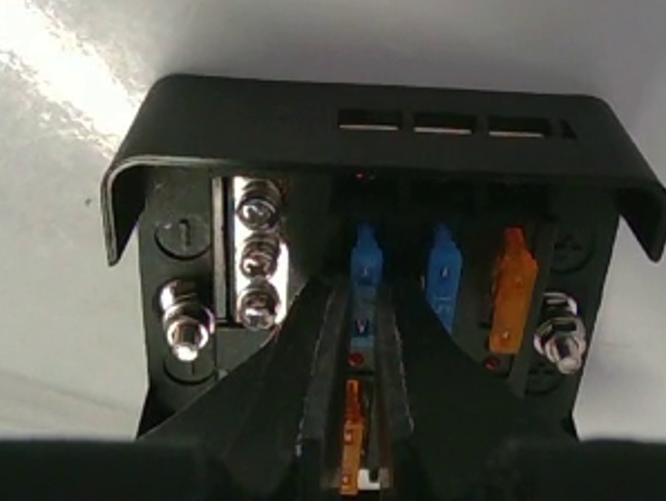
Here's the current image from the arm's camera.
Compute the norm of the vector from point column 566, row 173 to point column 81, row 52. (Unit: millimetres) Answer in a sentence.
Point column 81, row 52 lies at a distance from point column 566, row 173 of about 84 mm.

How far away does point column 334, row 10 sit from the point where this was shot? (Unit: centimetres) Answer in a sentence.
From where the picture was taken, point column 334, row 10 is about 14.6 cm away.

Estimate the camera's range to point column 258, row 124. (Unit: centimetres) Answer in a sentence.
The distance between the lens and point column 258, row 124 is 13.5 cm.

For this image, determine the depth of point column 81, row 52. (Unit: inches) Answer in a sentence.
The distance from the camera to point column 81, row 52 is 5.9 in.

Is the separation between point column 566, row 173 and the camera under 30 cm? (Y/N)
Y

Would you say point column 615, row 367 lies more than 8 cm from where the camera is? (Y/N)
Y

